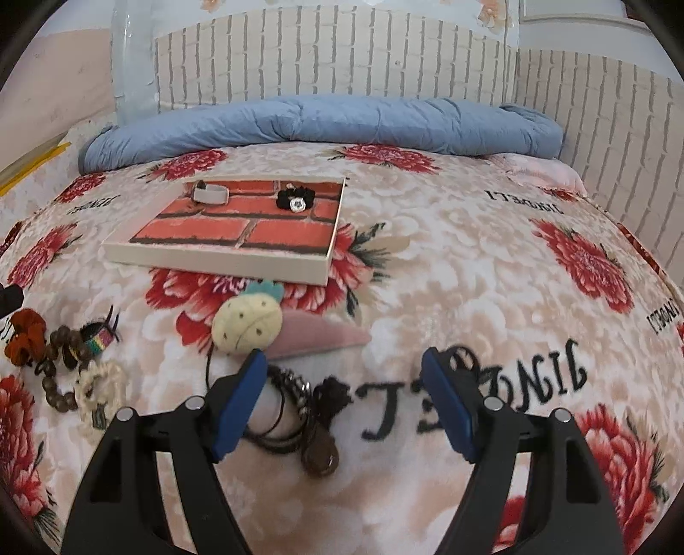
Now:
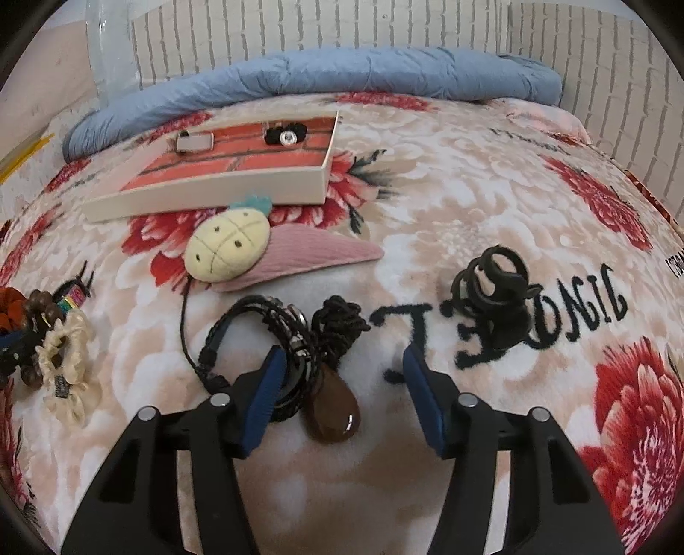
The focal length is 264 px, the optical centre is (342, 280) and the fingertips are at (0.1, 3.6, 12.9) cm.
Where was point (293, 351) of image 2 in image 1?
[299, 408]
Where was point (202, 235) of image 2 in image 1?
[229, 318]
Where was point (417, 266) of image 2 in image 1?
[396, 349]
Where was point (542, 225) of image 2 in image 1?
[516, 305]
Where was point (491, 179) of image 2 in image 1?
[475, 259]
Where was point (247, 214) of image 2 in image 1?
[265, 304]
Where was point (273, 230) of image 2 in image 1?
[285, 318]
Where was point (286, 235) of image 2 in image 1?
[295, 322]
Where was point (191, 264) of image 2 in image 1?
[218, 339]
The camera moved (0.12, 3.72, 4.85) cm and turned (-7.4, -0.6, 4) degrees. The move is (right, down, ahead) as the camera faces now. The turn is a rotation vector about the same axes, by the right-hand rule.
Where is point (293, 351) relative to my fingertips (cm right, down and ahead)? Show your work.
Same point in image 1: (299, 408)
Lens distortion: too large to triangulate
Estimated depth ≈ 12.1 cm
Right of the camera ≈ -2.3 cm
Down from the camera ≈ 3.4 cm
Offset = (right, down, depth) − fingertips = (-2.3, 3.4, 12.1) − (0.1, 3.6, 12.9) = (-2.4, -0.2, -0.8) cm
Between the fingers? maybe
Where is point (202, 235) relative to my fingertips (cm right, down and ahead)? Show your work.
Same point in image 1: (229, 318)
Lens distortion: too large to triangulate
Estimated depth ≈ 14.1 cm
Right of the camera ≈ -8.4 cm
Down from the camera ≈ -2.7 cm
Offset = (right, down, depth) − fingertips = (-8.4, -2.7, 14.1) − (0.1, 3.6, 12.9) = (-8.5, -6.3, 1.2) cm
Between the fingers? no
